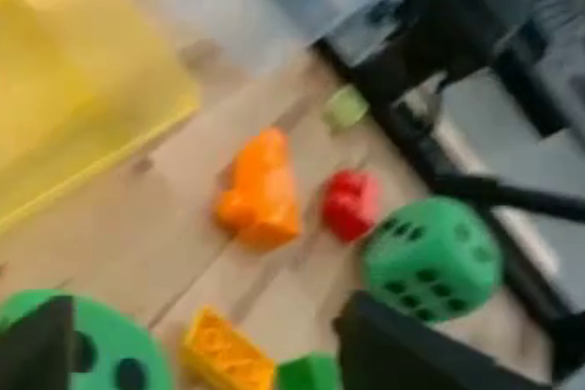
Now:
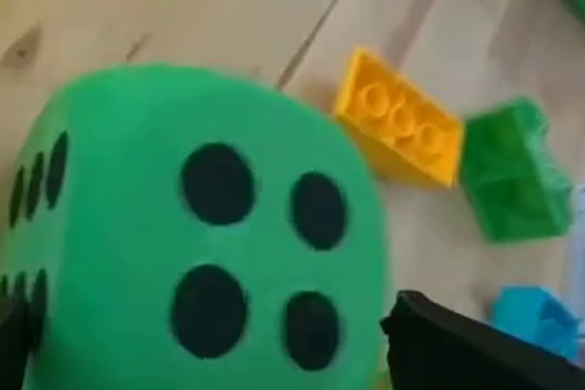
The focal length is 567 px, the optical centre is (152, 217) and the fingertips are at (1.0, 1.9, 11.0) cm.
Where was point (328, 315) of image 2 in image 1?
out of view
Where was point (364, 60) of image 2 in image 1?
[207, 312]
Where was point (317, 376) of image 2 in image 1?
out of view
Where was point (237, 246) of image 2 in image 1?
[80, 386]
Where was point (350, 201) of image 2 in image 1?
[150, 378]
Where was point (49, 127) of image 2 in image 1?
out of view
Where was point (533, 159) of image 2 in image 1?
out of view
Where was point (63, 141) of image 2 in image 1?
[5, 320]
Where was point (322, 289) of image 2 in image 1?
out of view
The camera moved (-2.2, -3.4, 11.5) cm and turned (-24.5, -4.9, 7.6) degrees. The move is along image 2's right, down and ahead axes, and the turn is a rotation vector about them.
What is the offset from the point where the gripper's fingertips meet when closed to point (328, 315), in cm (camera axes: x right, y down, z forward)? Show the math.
Same point in image 1: out of view, so can't triangulate
Estimated depth ≈ 11.7 cm
Right of the camera = (x − centre x) × depth ÷ focal length = (328 − 152) × 11.7 ÷ 567 = 3.6 cm
Down from the camera = (y − centre y) × depth ÷ focal length = (315 − 217) × 11.7 ÷ 567 = 2.0 cm
Offset = (right, down, depth) − fingertips = (3.6, 2.0, 11.7) − (1.0, 1.9, 11.0) = (2.6, 0.1, 0.7) cm
If I closed now, would that point be between the fingertips? maybe
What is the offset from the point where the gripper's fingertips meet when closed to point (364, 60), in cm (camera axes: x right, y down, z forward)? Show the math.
Same point in image 1: (207, 312)
Lens distortion: small
Without the rotation = (207, 312) rotated by (24.5, 4.9, -7.6) degrees = (255, 53)
Parallax in x = 255 − 364 = -109 px
Pixels from centre = 255 − 152 = 103 px
Depth = (focal length × move right − pixels from centre × move ahead) ÷ parallax = (567 × (-2.2) − 103 × 11.5) ÷ (-109) = (-1247.4 − 1184.5) ÷ (-109) = -2431.9 ÷ (-109) = 22.3 cm
Right of the camera = (x − centre x) × depth ÷ focal length = (364 − 152) × 22.3 ÷ 567 = 8.3 cm
Down from the camera = (y − centre y) × depth ÷ focal length = (60 − 217) × 22.3 ÷ 567 = -6.2 cm
Offset = (right, down, depth) − fingertips = (8.3, -6.2, 22.3) − (1.0, 1.9, 11.0) = (7.3, -8.1, 11.3) cm
If I closed now, would that point be between the fingertips? no
